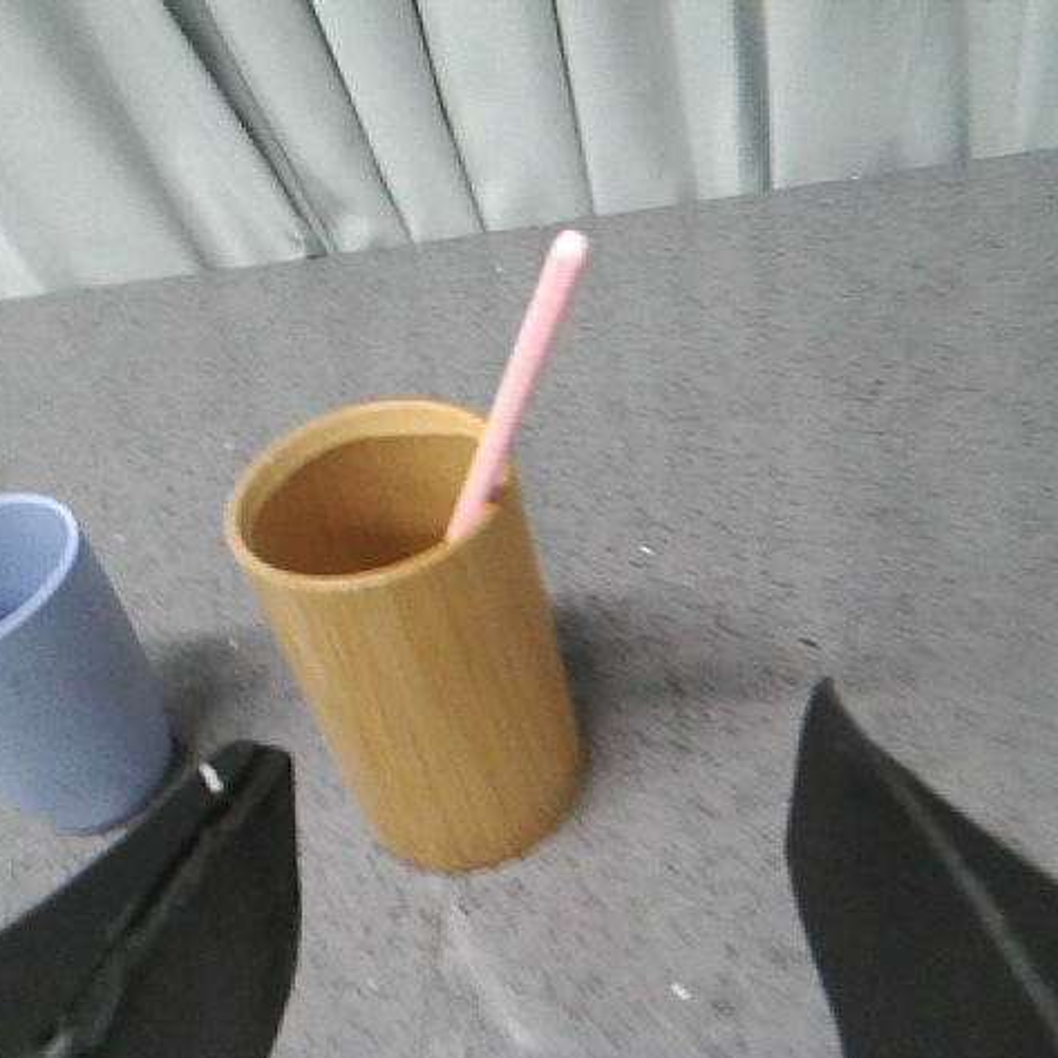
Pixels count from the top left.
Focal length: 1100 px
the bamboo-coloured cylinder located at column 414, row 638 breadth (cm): 7
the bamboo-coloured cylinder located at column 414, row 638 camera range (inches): 11
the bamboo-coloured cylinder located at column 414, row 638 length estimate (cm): 15
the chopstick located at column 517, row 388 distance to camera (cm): 26
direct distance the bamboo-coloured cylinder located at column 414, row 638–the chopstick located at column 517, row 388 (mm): 74
